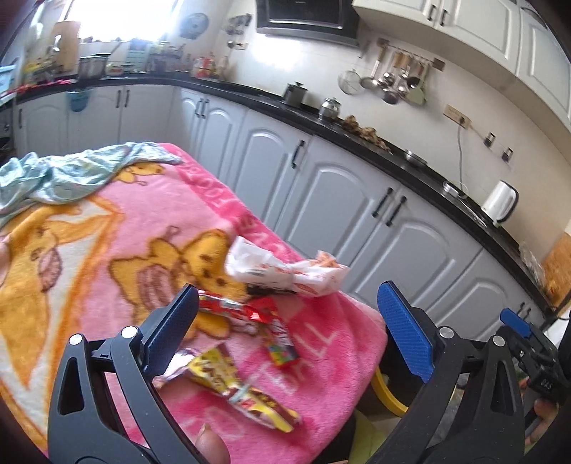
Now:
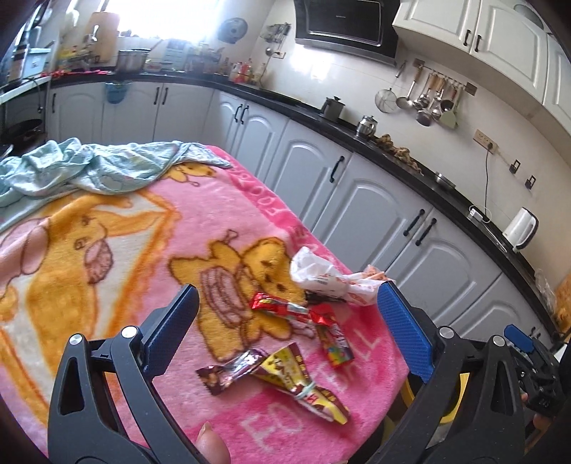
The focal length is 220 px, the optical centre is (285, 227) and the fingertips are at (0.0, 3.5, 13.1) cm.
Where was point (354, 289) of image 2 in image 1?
[300, 279]
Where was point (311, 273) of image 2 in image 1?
[245, 265]
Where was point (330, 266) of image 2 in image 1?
[267, 256]
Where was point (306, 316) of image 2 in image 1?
[240, 312]
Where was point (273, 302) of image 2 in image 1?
[207, 298]
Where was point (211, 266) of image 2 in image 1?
[149, 265]
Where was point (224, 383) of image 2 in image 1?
[157, 385]
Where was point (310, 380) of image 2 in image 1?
[244, 383]
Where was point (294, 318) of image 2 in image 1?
[229, 314]
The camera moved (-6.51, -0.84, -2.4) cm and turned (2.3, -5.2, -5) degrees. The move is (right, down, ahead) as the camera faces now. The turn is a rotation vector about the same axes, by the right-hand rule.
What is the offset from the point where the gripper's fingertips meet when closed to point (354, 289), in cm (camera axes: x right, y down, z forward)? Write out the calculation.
Same point in image 1: (300, 279)
Lens distortion: too large to triangulate
Depth ≈ 31.7 cm
Right of the camera ≈ 10.6 cm
Down from the camera ≈ 9.5 cm
Offset = (right, down, depth) - fingertips = (10.6, 9.5, 31.7) - (0.0, 3.5, 13.1) = (10.6, 6.0, 18.6) cm
Would closing now pinch that exact spot? no
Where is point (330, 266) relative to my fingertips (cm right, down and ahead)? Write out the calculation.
Same point in image 1: (267, 256)
Lens distortion: small
With the camera's turn undone = (267, 256) rotated by (-2.3, 5.2, 5) degrees = (284, 264)
Disparity in x = 284 - 330 = -46 px
Pixels from centre = 284 - 285 = -1 px
Depth = (focal length * move right - pixels from centre * move ahead) / disparity = (220 * (-6.51) - (-1) * (-2.4)) / (-46) = (-1432.2 - 2.4) / (-46) = -1434.6 / (-46) = 31.2 cm
Right of the camera ≈ 6.5 cm
Down from the camera ≈ 5.8 cm
Offset = (right, down, depth) - fingertips = (6.5, 5.8, 31.2) - (0.0, 3.5, 13.1) = (6.5, 2.3, 18.1) cm
Would closing now pinch that exact spot? no
